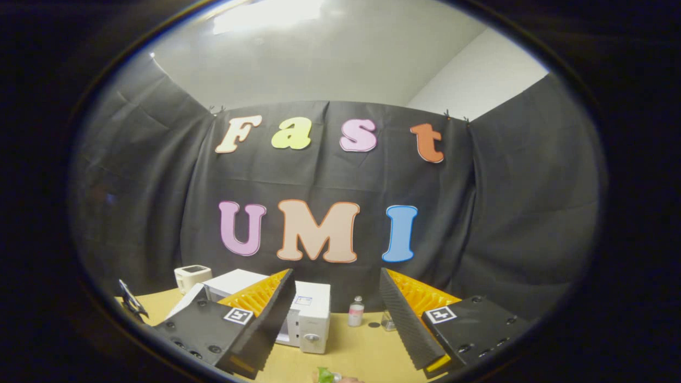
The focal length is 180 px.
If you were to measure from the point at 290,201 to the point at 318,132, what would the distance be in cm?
43.6

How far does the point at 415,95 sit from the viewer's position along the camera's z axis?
1.738 metres

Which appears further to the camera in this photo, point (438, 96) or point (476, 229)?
point (438, 96)

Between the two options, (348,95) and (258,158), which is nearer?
(258,158)

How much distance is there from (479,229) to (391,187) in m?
0.551

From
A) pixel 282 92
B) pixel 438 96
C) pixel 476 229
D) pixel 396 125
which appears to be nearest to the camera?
pixel 476 229

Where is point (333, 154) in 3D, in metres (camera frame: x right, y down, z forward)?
(-0.032, -0.203, 0.834)

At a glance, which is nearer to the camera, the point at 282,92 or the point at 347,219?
the point at 347,219

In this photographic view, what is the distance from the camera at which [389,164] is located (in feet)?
2.691

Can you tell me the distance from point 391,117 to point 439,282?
1.085 m

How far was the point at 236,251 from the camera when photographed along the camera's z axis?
69.7 centimetres

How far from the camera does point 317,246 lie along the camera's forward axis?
719 mm

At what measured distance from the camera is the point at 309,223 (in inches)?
29.12

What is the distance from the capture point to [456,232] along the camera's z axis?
0.751m

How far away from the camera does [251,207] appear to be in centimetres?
74.8

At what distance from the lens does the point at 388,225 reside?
0.762 m

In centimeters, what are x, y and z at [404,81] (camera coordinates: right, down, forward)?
(75.8, -147.4, 155.6)

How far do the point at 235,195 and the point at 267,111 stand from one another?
0.614 m

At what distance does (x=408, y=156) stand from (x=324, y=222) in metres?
0.561

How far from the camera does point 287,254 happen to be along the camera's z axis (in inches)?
27.69

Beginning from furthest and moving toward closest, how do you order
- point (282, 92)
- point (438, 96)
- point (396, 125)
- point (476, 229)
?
1. point (282, 92)
2. point (438, 96)
3. point (396, 125)
4. point (476, 229)

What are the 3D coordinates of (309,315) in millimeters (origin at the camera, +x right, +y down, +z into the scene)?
(-83, 376, 348)

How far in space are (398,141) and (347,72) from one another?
141.4 centimetres
